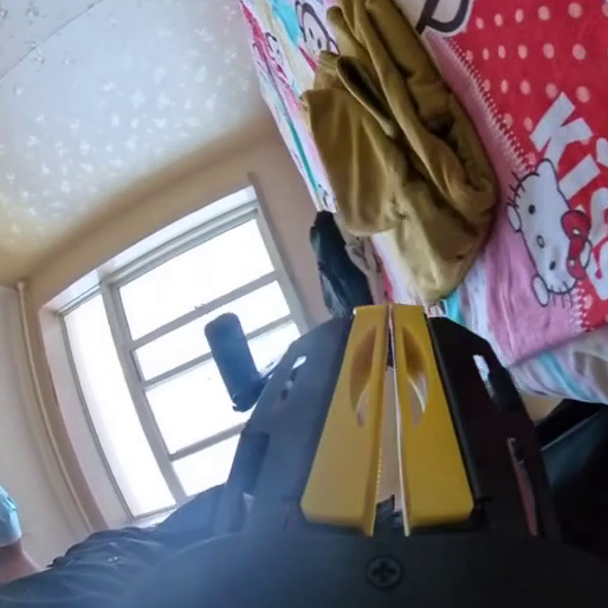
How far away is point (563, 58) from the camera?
0.291ft

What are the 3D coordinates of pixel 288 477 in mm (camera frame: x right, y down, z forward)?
(-5, 37, 66)

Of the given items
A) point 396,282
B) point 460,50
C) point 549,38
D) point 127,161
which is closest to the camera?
point 549,38

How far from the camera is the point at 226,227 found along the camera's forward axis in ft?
6.917

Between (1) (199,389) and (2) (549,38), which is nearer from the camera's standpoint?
(2) (549,38)

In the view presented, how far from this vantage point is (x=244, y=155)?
1936 millimetres

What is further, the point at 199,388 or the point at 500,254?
the point at 199,388

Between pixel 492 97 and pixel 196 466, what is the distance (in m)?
2.242

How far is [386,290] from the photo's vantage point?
718mm

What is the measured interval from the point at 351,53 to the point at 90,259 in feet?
7.461

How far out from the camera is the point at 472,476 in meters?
0.056

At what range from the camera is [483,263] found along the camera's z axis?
0.750 ft

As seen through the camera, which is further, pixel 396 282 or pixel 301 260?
pixel 301 260

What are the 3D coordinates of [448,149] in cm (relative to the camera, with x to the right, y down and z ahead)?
(9.6, -10.9, 20.0)

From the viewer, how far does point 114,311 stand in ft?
6.971

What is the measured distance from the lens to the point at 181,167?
1.913m

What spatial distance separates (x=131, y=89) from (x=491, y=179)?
65.15 inches

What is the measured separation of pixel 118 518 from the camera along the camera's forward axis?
1958mm

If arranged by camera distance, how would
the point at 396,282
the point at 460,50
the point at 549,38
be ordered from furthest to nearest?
the point at 396,282 > the point at 460,50 > the point at 549,38

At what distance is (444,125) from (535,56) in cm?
9.7

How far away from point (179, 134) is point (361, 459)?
6.502ft

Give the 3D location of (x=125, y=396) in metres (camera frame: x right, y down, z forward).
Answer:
(-1.234, 0.600, 2.076)

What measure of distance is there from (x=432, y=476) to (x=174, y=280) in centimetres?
226.3
